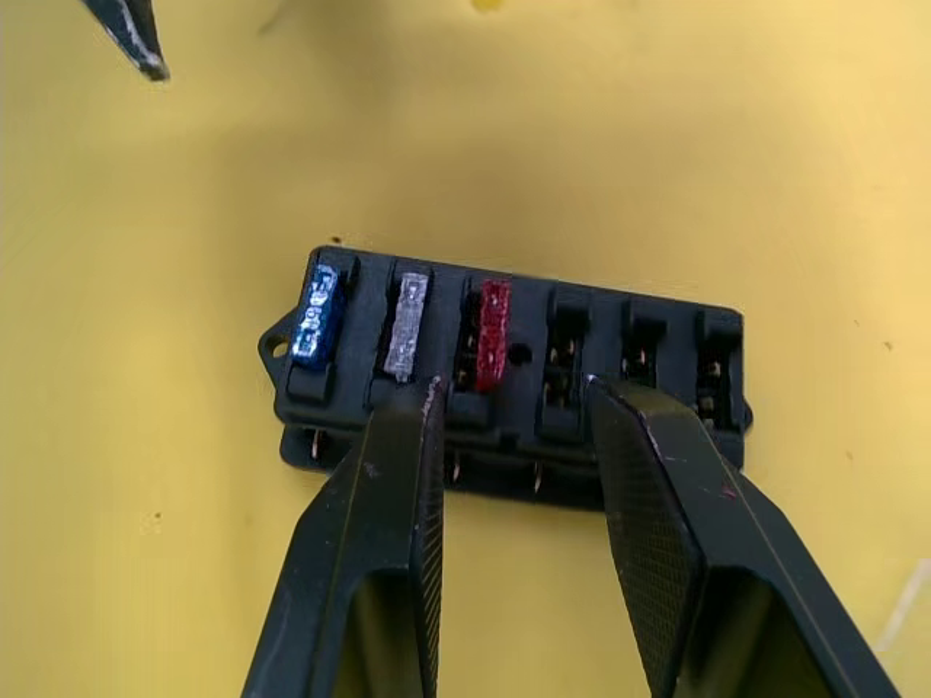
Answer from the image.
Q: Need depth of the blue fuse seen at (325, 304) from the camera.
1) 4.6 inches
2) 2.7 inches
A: 1) 4.6 inches
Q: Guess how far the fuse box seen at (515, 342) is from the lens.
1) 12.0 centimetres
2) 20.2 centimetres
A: 1) 12.0 centimetres
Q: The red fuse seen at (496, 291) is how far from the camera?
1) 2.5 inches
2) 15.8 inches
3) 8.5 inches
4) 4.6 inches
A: 4) 4.6 inches
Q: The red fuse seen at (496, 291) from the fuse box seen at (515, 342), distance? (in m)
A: 0.012 metres
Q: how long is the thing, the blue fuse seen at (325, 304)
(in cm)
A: 2.1 centimetres
